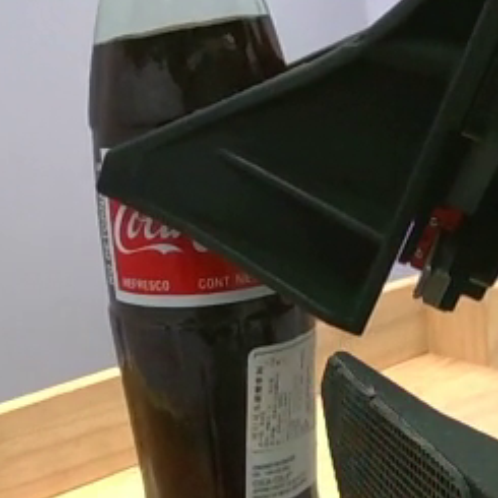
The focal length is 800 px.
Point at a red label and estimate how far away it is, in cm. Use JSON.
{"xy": [157, 267], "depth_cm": 21.6}
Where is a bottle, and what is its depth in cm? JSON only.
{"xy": [212, 348], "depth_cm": 21.9}
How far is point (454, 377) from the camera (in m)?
0.48
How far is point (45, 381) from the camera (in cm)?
55.2
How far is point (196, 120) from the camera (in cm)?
19.3
